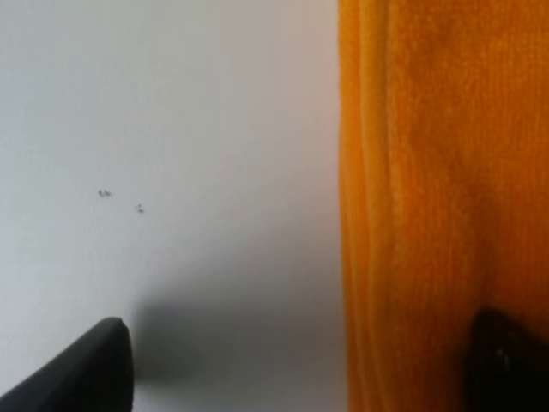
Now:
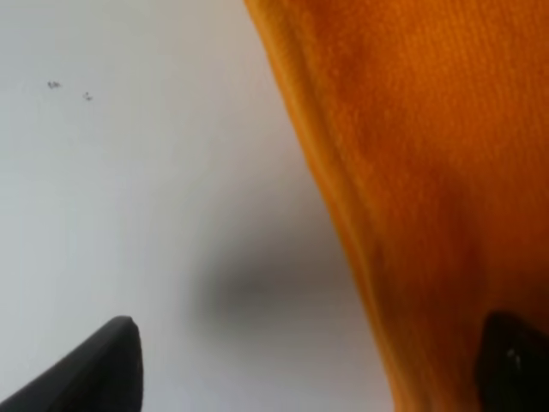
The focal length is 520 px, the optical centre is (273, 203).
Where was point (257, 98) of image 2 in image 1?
[331, 224]
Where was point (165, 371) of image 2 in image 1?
out of view
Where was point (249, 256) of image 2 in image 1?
[305, 390]
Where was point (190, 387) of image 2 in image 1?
out of view
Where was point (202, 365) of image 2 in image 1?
out of view
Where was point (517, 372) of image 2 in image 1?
on the gripper
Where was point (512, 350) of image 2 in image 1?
on the gripper
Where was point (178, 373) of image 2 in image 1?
out of view
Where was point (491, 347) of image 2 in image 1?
on the gripper
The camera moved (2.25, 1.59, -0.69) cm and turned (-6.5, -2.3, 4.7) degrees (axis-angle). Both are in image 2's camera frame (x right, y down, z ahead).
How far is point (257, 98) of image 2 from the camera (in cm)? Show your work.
Same point in image 1: (331, 224)
Lens distortion: small
Corrected for the turn = (331, 224) rotated by (6.5, 2.3, -4.7) degrees = (352, 159)
Parallax in x = 352 - 257 = 95 px
Pixels from centre = 352 - 273 = 79 px
Depth = (focal length × move right - pixels from centre × move ahead) / parallax = (520 × 2.25 - 79 × (-0.69)) / 95 = (1170 - (-54.51)) / 95 = 1224.51 / 95 = 12.9 cm
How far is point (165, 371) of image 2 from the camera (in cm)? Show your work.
Same point in image 1: out of view, so can't triangulate
Depth ≈ 14.5 cm
